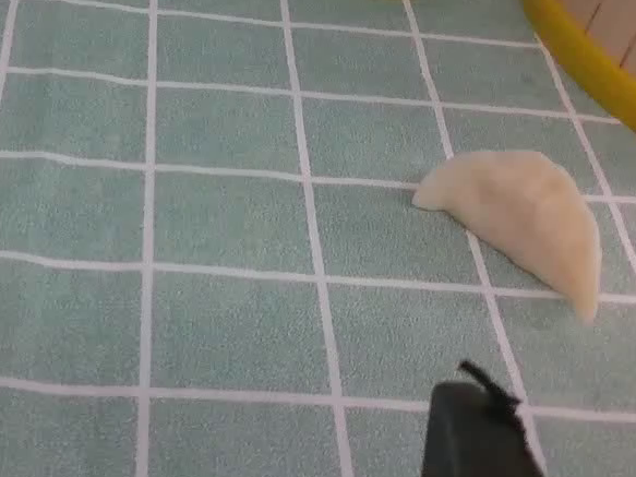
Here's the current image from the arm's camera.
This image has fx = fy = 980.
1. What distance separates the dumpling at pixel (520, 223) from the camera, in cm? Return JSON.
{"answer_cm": 27.5}
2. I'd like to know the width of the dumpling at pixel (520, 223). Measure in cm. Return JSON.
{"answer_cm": 2.9}
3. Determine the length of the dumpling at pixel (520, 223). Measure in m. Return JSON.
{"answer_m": 0.052}
